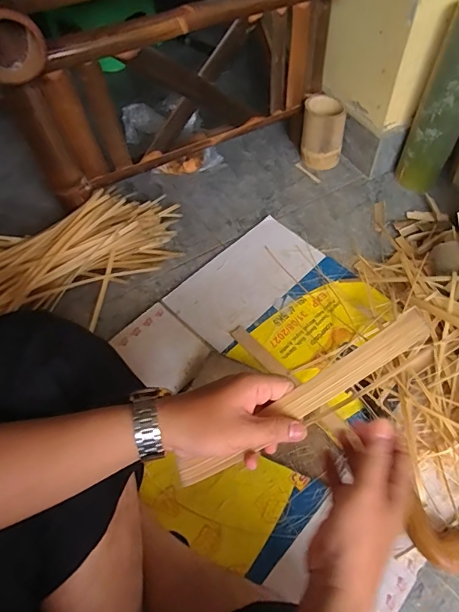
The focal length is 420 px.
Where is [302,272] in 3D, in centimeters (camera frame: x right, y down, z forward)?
(13.7, -6.1, 74.9)

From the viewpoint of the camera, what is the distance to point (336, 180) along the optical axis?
886mm

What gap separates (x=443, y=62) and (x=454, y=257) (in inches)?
13.25

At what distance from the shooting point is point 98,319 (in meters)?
0.73

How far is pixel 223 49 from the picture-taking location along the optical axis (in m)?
0.71

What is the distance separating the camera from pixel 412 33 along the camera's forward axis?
2.155 feet

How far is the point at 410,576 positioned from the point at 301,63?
2.818 feet

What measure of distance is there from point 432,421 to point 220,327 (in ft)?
1.17

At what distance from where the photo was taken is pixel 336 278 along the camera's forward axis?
73.8cm

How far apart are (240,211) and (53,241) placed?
342 mm

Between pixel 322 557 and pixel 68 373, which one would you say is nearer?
pixel 322 557

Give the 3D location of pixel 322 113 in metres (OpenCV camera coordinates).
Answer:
(0.194, -0.395, 0.839)

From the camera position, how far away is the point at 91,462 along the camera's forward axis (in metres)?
0.37

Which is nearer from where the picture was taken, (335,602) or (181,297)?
(335,602)

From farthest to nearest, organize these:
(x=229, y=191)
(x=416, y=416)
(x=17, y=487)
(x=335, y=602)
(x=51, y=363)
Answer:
(x=229, y=191), (x=416, y=416), (x=51, y=363), (x=17, y=487), (x=335, y=602)

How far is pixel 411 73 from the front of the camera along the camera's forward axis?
2.362 ft

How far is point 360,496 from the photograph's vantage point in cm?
31.4

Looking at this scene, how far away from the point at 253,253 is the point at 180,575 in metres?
0.51

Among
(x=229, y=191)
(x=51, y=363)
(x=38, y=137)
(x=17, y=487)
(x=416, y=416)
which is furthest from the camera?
(x=229, y=191)

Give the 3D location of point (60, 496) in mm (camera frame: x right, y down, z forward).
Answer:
(-140, 162, 377)

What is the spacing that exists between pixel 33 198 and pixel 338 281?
2.107 ft

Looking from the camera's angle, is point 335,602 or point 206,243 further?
point 206,243

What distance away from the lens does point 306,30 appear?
748 mm
